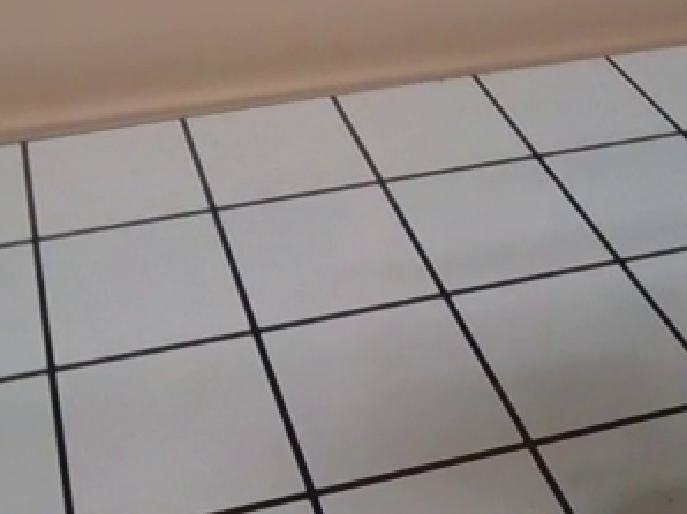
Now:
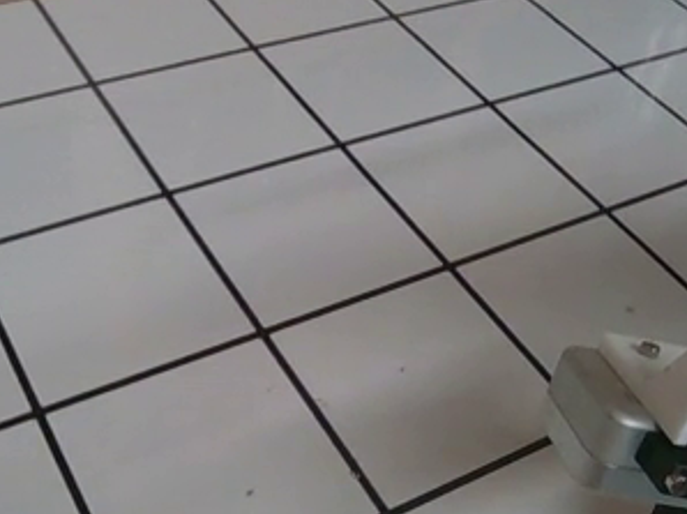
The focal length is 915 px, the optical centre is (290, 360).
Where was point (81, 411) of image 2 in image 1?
[351, 495]
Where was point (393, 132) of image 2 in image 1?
[675, 251]
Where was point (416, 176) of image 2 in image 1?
out of view
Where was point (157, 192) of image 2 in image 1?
[436, 290]
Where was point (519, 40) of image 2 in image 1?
out of view
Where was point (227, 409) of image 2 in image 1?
[489, 513]
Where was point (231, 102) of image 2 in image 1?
[513, 207]
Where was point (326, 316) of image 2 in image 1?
[594, 433]
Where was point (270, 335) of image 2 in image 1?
[537, 444]
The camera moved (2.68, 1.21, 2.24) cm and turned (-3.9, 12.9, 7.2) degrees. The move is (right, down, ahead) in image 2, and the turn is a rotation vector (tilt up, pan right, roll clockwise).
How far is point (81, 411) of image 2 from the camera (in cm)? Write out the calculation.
Same point in image 1: (351, 495)
Lens distortion: small
With the camera's turn undone = (351, 495) rotated by (3.9, -12.9, -7.2) degrees = (157, 437)
Parallax in x = 157 - 81 = 76 px
Pixels from centre = 157 - 290 = -133 px
Depth = (focal length × move right - pixels from centre × move ahead) / parallax = (915 × 2.68 - (-133) × 2.24) / 76 = (2452.2 - (-297.92)) / 76 = 2750.12 / 76 = 36.2 cm
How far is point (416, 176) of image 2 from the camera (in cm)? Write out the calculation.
Same point in image 1: out of view, so can't triangulate
Estimated depth ≈ 47.2 cm
